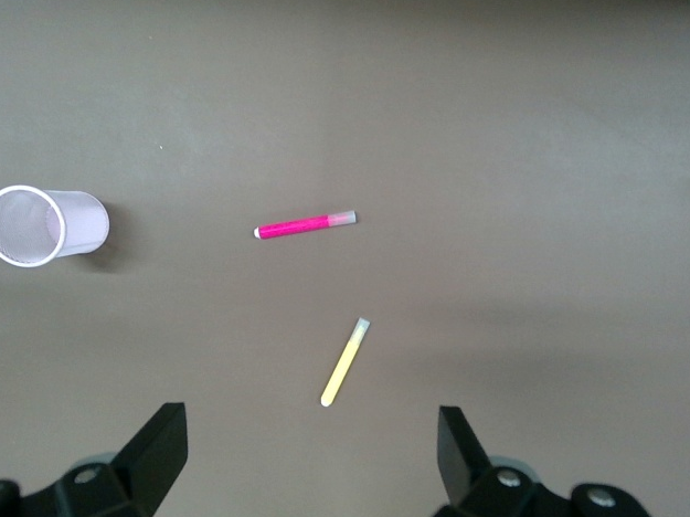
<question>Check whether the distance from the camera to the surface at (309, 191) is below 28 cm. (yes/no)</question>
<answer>no</answer>
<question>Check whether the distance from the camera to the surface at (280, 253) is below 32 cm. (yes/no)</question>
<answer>no</answer>
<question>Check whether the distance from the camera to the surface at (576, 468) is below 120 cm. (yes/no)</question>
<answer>yes</answer>
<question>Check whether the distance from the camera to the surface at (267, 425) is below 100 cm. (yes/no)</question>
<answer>yes</answer>
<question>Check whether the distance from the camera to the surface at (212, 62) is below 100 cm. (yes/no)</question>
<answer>yes</answer>
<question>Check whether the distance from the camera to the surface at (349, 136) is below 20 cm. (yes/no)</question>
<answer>no</answer>
